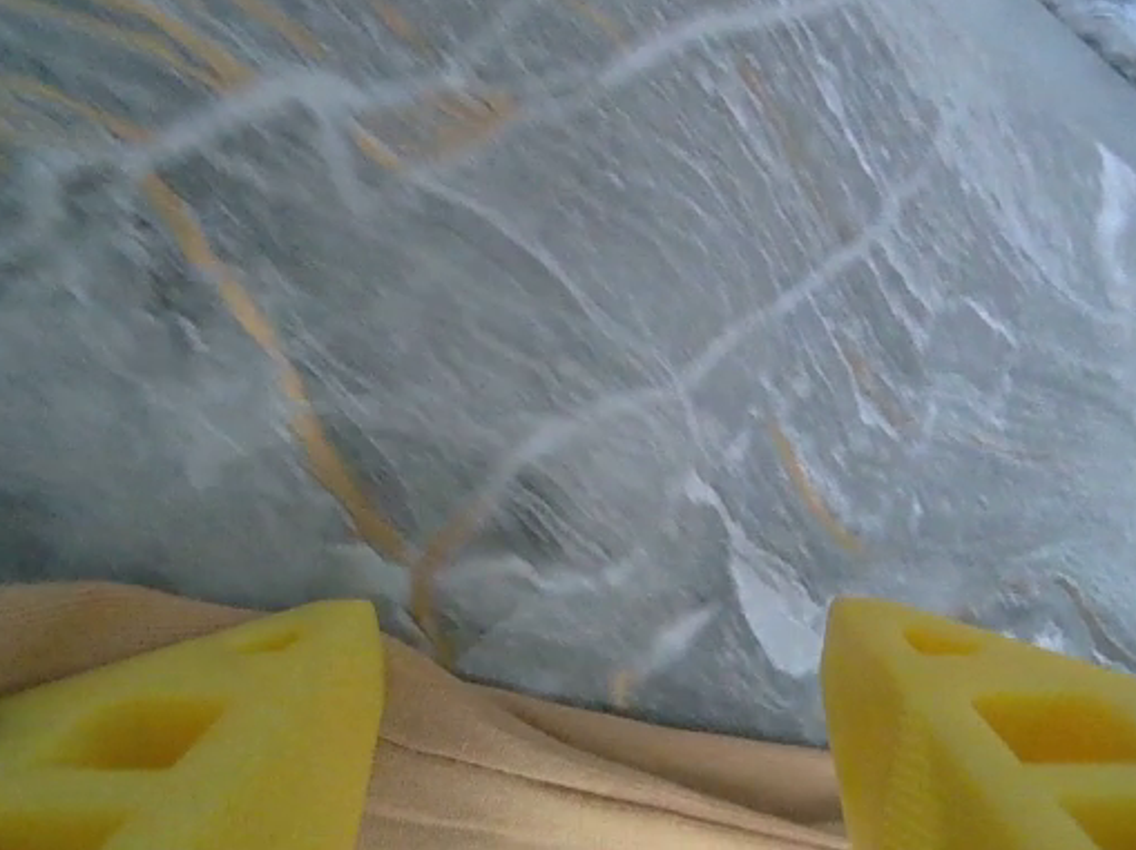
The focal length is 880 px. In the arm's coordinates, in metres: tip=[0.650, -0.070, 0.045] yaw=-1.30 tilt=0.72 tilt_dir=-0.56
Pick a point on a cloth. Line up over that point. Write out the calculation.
Cloth: at (478, 768)
Spot straight below the gripper: (524, 606)
Gap right in the image ≈ -0.007 m
Gap up in the image ≈ -0.018 m
Image right, in the arm's axes = (cos(yaw), sin(yaw)) = (cos(-1.30), sin(-1.30)) = (0.267, -0.964)
Image up, in the arm's axes = (-sin(yaw), cos(yaw)) = (0.964, 0.267)
Move = gap right · image right + gap up · image up = -0.007 · (0.267, -0.964) + (-0.018) · (0.964, 0.267) = (-0.019, 0.002) m
Goal = tip + move = (0.650, -0.070) + (-0.019, 0.002) = (0.631, -0.068) m
Distance to move = √((-0.019)² + 0.002²) = 0.019 m
Already lined up (within 0.02 m)? 0.019 < 0.02, so yes
